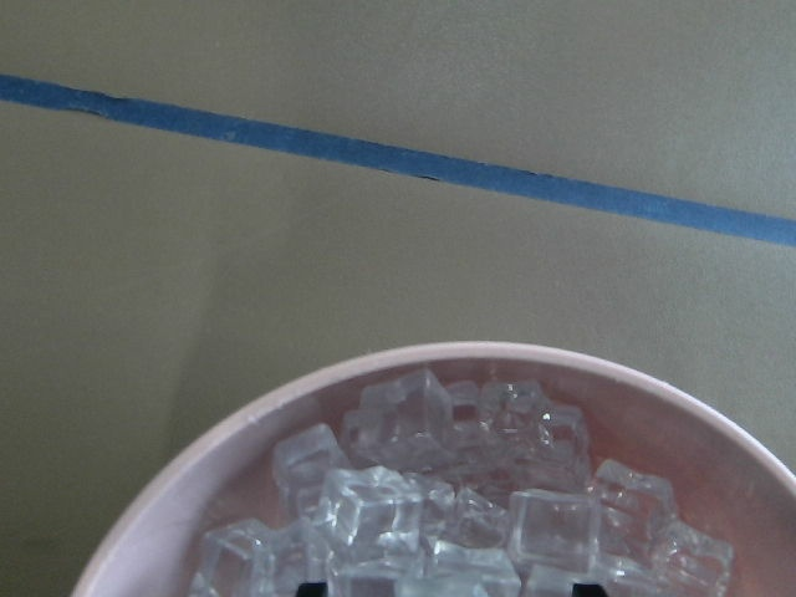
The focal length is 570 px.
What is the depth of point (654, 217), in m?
0.227
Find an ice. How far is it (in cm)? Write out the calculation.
Position in the image: (307, 453)
Endpoints: (279, 486), (344, 454)
Apparent span = √((344 − 279)² + (486 − 454)²) = 72 px
Physical span ≈ 2.4 cm
Depth = focal length × physical span ÷ apparent span = 570 × 2.4 ÷ 72 = 19.0 cm
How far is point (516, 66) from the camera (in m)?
0.224
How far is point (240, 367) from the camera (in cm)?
22.4
